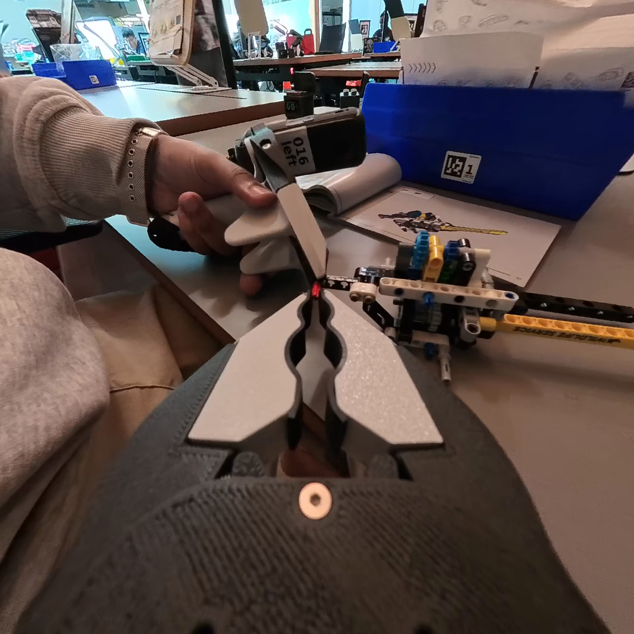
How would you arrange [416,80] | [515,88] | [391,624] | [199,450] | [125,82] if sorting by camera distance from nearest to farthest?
1. [391,624]
2. [199,450]
3. [515,88]
4. [416,80]
5. [125,82]

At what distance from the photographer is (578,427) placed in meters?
0.131

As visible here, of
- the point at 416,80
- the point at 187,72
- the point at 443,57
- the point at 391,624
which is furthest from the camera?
the point at 187,72

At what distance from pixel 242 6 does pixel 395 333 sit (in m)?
3.188

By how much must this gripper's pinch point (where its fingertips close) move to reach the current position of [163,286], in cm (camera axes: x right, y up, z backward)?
(-14.7, 1.5, -10.2)

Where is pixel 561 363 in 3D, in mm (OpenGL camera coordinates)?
(144, -27, -157)

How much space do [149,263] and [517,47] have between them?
380 millimetres

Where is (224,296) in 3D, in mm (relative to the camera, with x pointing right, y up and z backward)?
(-74, 17, -212)

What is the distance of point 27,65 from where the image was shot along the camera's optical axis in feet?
9.633

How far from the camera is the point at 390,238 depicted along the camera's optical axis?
0.264 meters

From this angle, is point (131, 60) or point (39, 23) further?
point (131, 60)

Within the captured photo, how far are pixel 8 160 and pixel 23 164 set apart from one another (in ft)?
0.057

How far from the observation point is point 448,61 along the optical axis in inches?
10.63

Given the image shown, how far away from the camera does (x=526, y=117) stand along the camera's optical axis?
0.825 feet

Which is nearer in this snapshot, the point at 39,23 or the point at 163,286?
the point at 163,286

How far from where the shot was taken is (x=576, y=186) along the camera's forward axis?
25.8 cm

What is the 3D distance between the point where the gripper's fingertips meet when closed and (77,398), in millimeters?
128

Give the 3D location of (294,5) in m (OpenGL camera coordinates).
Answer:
(-0.410, 5.641, -4.822)

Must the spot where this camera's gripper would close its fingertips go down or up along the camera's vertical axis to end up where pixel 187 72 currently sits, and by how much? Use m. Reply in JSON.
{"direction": "up", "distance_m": 0.971}

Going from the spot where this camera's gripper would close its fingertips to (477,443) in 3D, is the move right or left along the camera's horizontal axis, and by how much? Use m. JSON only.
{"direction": "right", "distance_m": 0.038}

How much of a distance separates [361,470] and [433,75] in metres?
0.385

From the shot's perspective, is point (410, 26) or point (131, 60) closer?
point (410, 26)

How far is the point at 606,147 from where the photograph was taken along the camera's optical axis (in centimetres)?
23.0

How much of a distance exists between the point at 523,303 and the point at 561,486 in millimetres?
87

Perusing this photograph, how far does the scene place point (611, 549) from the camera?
0.099 m

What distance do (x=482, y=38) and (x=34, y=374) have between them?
0.408 meters

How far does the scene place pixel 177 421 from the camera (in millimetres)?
68
